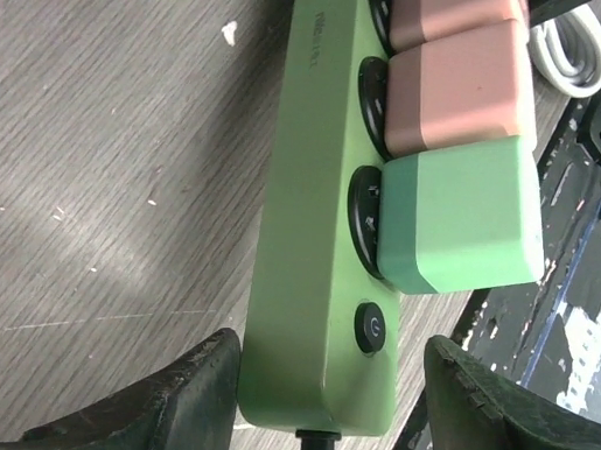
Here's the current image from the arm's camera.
**Question:** Reading the image from its top edge downward, does the green socket strip come before the pink block at pixel (461, 96)?
**Answer:** no

**Question:** If I put my fingers on the left side of the green socket strip, from the camera's view, are they between the green socket strip and the pink block at pixel (461, 96)?
**Answer:** no

**Question:** In the camera view, does sliding the pink block at pixel (461, 96) away from the green socket strip mean moving it left or right?
**Answer:** right

